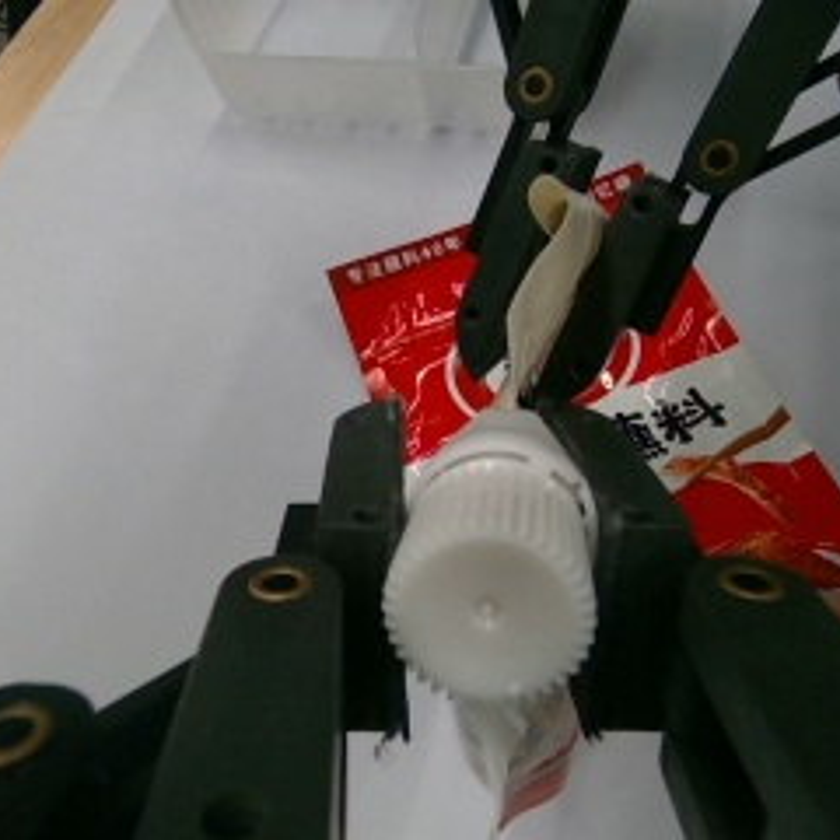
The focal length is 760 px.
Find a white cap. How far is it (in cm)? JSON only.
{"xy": [488, 589], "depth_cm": 7.5}
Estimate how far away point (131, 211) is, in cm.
42.6
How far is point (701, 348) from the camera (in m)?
0.325
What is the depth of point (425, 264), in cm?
35.4
